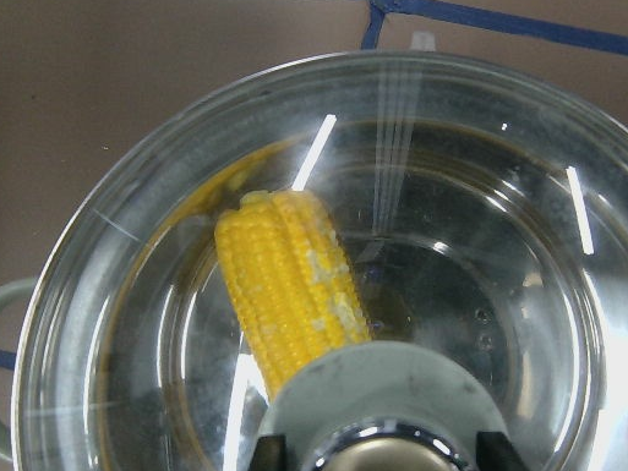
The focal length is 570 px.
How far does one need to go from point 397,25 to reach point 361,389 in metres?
0.231

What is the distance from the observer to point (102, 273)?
194mm

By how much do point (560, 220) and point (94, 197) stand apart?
0.547 feet

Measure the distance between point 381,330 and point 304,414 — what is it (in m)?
0.140

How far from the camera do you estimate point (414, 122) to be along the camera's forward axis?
0.203 metres

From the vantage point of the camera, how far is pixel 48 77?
33.0 cm

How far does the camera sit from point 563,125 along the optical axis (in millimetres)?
186

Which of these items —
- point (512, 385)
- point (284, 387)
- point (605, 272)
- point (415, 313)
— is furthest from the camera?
point (415, 313)

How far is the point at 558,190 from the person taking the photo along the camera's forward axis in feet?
0.669

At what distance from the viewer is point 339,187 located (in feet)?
0.772

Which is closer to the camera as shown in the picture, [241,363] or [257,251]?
[257,251]

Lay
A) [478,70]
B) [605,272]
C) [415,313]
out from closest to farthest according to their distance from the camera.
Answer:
1. [478,70]
2. [605,272]
3. [415,313]

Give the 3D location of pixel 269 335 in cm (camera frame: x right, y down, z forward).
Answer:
(-1.7, 4.0, 22.5)

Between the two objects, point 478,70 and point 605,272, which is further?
point 605,272

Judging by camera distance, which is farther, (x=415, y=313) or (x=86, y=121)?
(x=86, y=121)

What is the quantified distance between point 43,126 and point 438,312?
9.53 inches

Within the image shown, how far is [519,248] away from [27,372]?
7.77 inches

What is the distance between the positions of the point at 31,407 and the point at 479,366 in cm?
19.0

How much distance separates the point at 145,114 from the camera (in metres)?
0.325

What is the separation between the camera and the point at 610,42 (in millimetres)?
304

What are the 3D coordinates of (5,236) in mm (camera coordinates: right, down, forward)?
(-176, 1, 332)

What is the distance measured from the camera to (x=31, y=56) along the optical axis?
0.331 meters

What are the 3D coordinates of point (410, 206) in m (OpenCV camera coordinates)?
(0.042, -0.013, 0.247)
